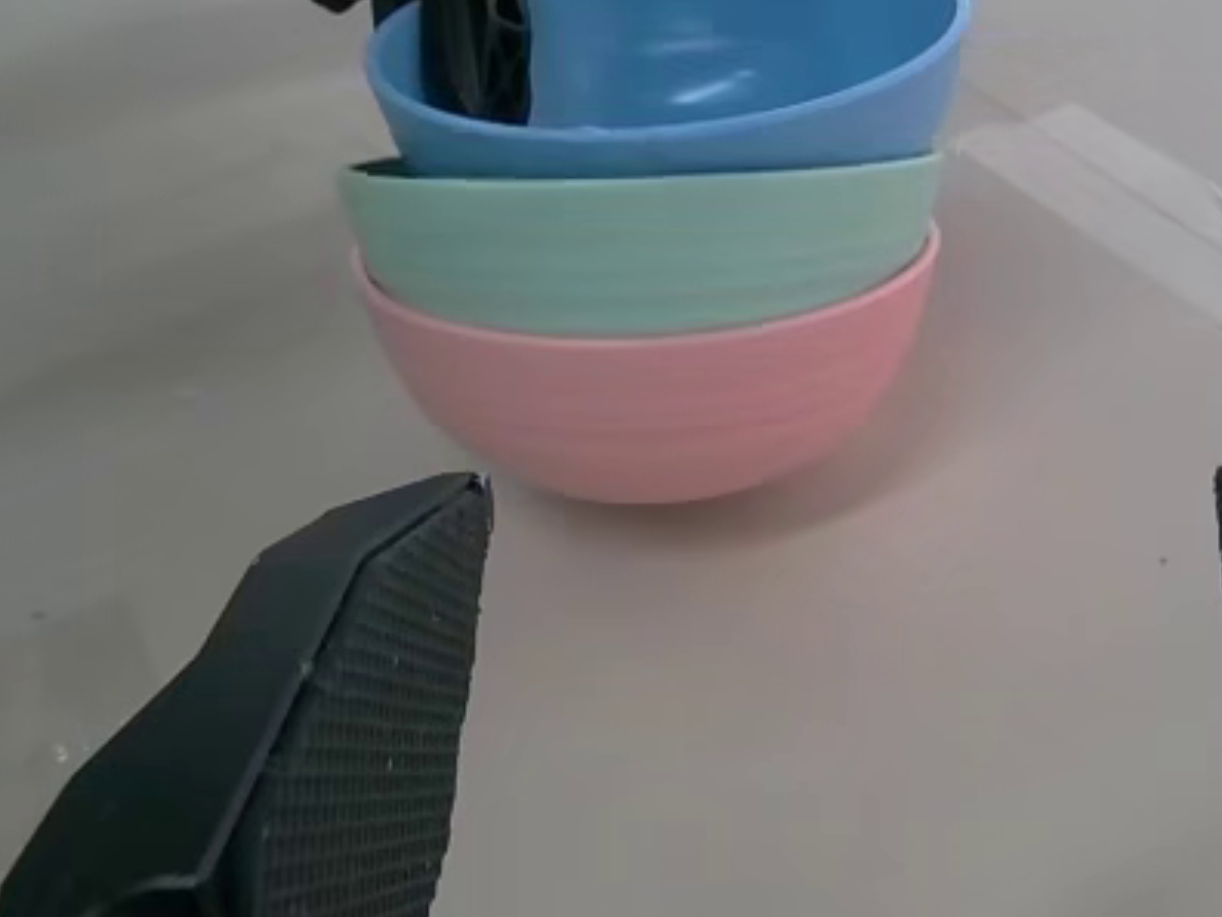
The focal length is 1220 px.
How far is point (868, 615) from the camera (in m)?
0.270
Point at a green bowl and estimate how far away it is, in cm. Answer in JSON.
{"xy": [640, 245], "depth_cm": 22.2}
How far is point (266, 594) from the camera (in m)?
0.074
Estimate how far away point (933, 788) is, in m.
0.239
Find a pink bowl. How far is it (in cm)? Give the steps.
Pixel: (652, 402)
Opposite edges: (418, 401), (904, 356)
Size in the image = sqrt((904 - 418)^2 + (401 - 356)^2) = 488 px
True size: about 10.3 cm
Distance from the camera = focal length * true size / size in the image = 1220 * 10.3 / 488 = 25.8 cm
